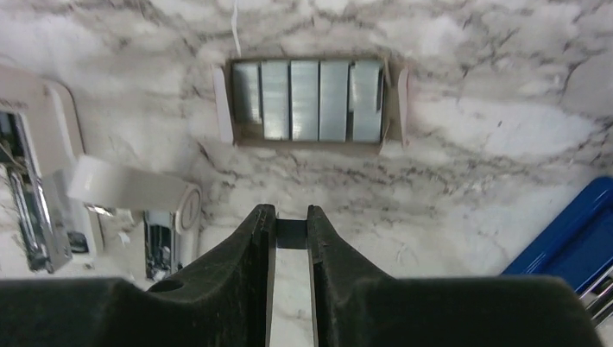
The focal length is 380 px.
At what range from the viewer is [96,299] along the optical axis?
0.033m

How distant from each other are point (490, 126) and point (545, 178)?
3.5 centimetres

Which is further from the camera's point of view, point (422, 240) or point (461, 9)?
point (422, 240)

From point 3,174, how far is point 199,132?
12.9cm

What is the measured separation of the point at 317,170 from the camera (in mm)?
184

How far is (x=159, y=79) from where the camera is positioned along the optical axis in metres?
0.181

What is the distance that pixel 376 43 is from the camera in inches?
6.28

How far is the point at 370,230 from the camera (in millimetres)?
192

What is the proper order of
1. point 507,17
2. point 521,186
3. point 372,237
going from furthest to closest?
1. point 372,237
2. point 521,186
3. point 507,17

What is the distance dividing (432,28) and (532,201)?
0.301 feet

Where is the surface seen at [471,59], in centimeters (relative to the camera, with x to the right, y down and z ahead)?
(6.9, -4.8, 15.6)

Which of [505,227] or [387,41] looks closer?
[387,41]

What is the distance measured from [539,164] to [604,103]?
1.36 inches

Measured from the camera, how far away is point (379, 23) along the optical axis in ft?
0.513

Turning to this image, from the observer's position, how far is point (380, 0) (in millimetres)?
153

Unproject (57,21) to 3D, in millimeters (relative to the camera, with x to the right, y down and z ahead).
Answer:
(-121, -74, 178)

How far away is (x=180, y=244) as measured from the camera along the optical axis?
0.201 meters

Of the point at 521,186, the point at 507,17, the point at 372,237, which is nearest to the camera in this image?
the point at 507,17

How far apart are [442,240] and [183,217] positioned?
0.128m

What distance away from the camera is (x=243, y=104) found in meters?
0.173

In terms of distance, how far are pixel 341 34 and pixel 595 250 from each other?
5.49 inches

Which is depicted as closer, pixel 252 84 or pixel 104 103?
pixel 252 84

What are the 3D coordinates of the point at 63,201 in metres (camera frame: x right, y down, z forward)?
(-0.129, 0.015, 0.197)
